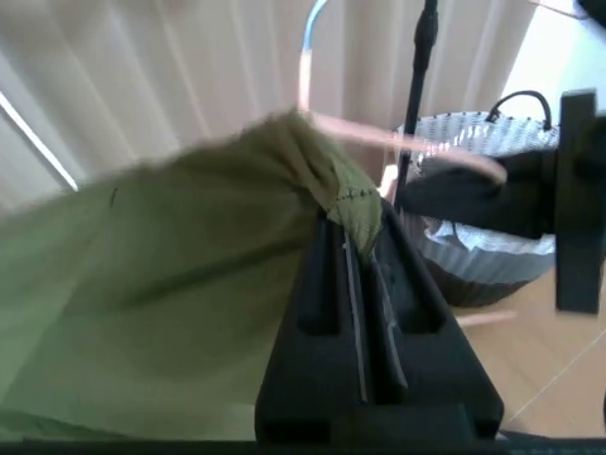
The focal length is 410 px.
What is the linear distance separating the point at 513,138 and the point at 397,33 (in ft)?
1.314

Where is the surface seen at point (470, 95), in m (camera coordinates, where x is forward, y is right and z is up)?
(1.149, 0.476, 0.376)

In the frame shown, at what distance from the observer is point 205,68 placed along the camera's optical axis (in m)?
0.677

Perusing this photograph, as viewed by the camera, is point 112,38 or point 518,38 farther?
point 518,38

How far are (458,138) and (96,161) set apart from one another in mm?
829

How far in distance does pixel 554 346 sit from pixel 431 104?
0.755m

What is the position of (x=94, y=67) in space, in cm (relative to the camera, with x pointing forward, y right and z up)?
(58.1, -28.9, 22.2)

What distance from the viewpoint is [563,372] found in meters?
1.074

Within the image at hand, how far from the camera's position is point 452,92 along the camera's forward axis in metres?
1.095

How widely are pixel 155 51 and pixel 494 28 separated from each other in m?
0.827

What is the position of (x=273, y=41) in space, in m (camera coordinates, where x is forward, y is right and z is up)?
(0.717, -0.051, 0.324)

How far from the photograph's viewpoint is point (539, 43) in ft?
3.802

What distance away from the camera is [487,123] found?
105.7 centimetres

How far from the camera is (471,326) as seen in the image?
3.772ft

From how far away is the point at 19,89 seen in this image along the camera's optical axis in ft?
1.810

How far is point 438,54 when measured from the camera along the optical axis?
96.9 cm

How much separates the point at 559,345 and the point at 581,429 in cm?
21.3

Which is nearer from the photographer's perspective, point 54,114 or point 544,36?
point 54,114

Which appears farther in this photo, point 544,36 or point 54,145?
point 544,36

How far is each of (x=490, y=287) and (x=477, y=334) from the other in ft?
0.659

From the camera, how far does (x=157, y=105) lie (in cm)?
67.4
